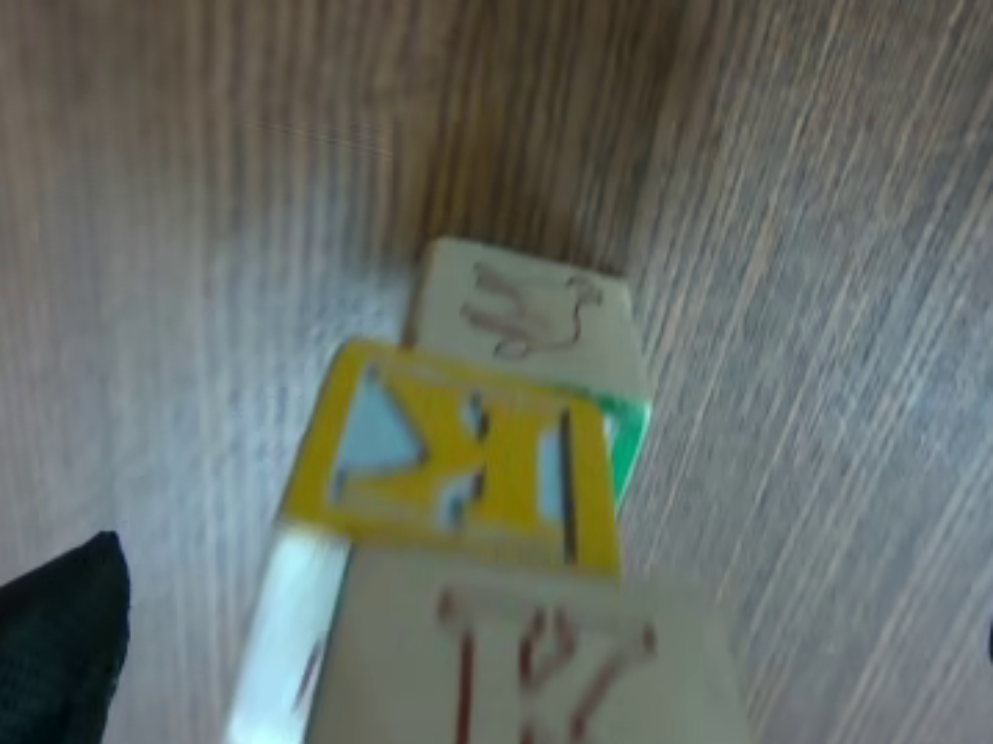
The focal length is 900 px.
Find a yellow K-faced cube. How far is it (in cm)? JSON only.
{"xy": [449, 454], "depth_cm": 8.4}
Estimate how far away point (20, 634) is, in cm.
7.6
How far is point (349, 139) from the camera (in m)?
0.119
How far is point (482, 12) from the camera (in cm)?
11.1
